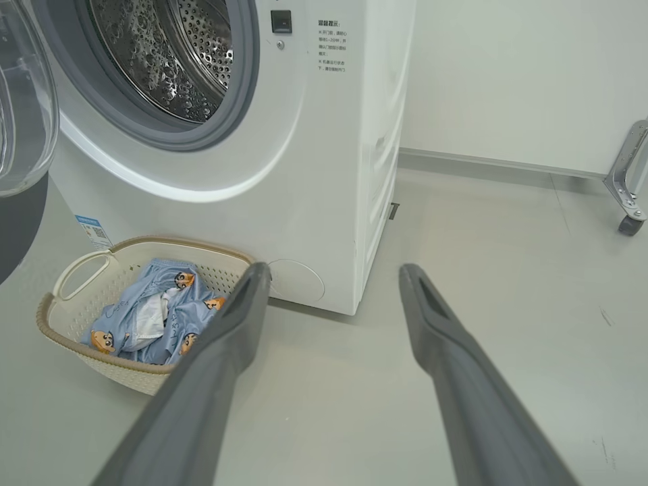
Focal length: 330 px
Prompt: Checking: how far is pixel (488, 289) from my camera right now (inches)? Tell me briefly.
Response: The distance from the camera to pixel (488, 289) is 26.1in.

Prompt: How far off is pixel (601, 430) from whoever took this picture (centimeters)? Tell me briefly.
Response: Relative to the camera, pixel (601, 430) sits at a depth of 43.2cm.

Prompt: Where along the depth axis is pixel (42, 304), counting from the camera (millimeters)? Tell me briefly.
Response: Measured from the camera, pixel (42, 304) is 445mm away.

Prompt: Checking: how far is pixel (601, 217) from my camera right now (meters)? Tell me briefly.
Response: From the viewpoint of this photo, pixel (601, 217) is 0.860m away.

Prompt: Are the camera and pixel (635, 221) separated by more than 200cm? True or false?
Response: False

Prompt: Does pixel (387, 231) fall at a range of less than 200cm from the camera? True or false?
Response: True

